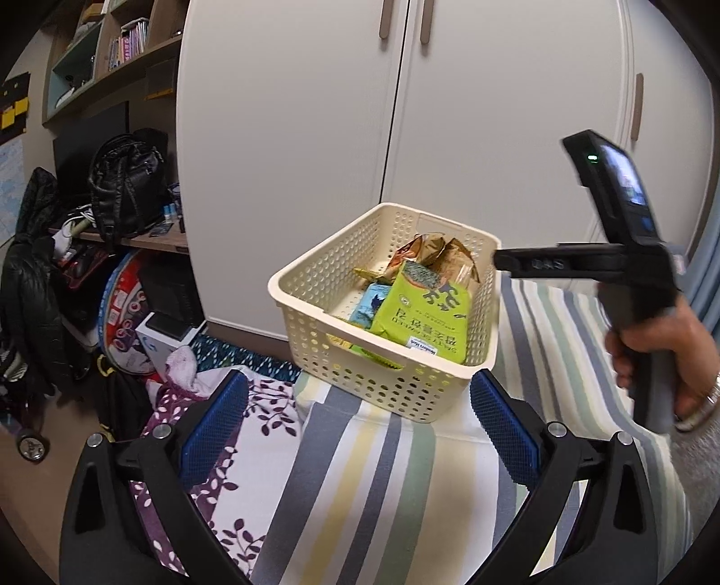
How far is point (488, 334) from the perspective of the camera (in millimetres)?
212

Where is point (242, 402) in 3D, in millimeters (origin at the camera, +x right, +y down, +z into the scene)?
(-44, 41, 95)

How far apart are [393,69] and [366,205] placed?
0.25 meters

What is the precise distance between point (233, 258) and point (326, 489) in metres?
0.56

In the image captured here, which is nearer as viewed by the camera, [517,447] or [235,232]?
[517,447]

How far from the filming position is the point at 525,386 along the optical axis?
0.29 metres

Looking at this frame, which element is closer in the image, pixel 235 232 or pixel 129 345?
pixel 235 232

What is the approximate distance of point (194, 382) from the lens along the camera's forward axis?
2.062ft

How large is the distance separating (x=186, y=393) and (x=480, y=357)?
0.71 meters

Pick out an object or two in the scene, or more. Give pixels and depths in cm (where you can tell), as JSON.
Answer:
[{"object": "purple leaf-print cloth", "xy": [252, 432], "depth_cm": 58.2}, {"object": "lime green snack packet", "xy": [425, 321], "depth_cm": 23.9}, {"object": "round tin", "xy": [124, 311], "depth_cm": 68.2}, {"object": "cream perforated basket", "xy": [316, 341], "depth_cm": 24.1}, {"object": "striped cloth", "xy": [368, 487], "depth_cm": 15.6}, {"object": "black backpack", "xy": [124, 181]}]

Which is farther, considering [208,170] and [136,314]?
[136,314]

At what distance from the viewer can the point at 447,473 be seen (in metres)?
0.17

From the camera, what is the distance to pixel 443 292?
0.915 feet

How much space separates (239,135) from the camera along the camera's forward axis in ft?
1.40

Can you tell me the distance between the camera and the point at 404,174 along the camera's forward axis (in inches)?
17.11

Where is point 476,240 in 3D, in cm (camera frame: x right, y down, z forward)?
(18.1, -8.3, 38.6)

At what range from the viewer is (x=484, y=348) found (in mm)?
203

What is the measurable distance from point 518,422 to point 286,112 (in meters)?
0.51
